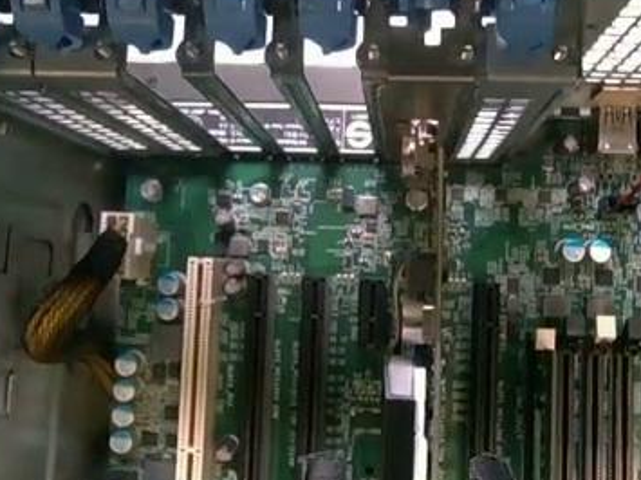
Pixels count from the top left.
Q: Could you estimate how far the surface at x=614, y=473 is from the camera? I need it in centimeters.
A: approx. 24.5 cm
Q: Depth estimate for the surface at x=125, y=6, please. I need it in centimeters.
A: approx. 14.7 cm
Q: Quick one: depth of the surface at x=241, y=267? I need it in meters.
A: approx. 0.258 m
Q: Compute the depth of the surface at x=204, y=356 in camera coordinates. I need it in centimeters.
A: approx. 25.4 cm
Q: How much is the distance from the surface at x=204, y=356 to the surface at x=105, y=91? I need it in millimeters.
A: approx. 112 mm
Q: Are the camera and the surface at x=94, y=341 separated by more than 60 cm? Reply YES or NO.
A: NO
